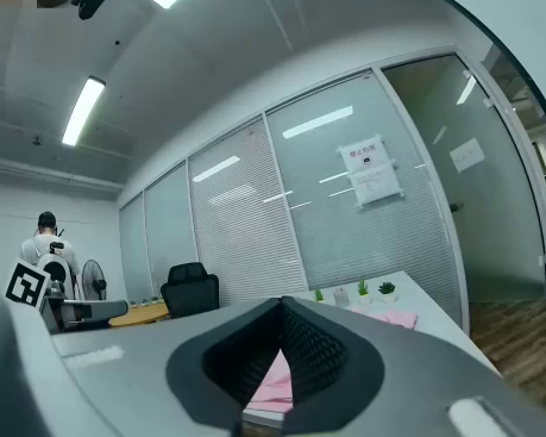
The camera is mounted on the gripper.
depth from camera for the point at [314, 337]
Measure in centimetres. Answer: Approximately 7 centimetres
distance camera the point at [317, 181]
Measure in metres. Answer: Approximately 1.33 metres
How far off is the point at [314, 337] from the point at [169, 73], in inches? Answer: Approximately 113 inches
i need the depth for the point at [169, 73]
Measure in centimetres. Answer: Approximately 174 centimetres
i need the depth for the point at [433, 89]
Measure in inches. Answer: Approximately 39 inches
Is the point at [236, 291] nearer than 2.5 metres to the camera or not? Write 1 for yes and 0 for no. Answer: 1
